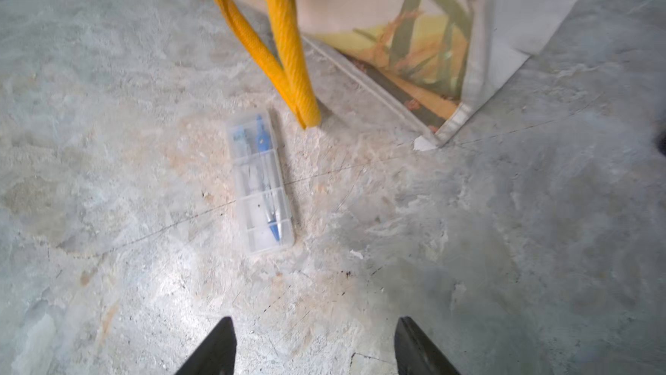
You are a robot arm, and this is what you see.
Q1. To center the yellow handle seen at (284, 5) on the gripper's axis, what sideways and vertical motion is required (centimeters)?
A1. left by 1.2cm, then up by 10.4cm

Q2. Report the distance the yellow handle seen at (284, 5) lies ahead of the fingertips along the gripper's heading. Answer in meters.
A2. 0.064m

